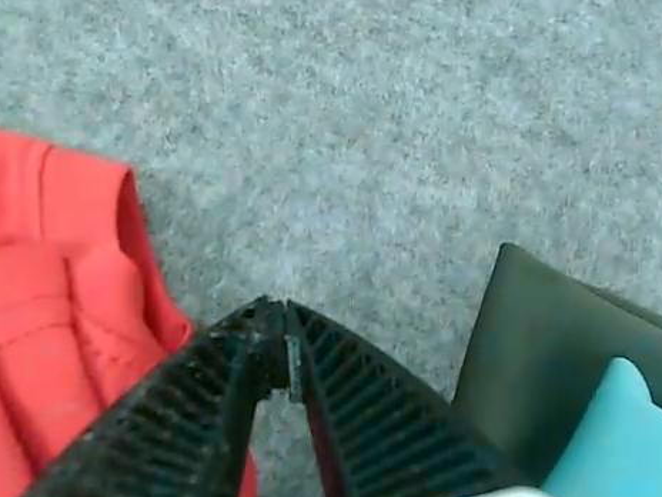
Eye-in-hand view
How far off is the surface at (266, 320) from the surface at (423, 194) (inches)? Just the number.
3.3
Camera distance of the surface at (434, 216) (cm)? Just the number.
19.3
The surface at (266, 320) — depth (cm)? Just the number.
12.7
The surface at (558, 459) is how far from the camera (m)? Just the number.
0.164
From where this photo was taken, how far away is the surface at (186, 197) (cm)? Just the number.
17.2
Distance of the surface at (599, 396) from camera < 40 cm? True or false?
True.
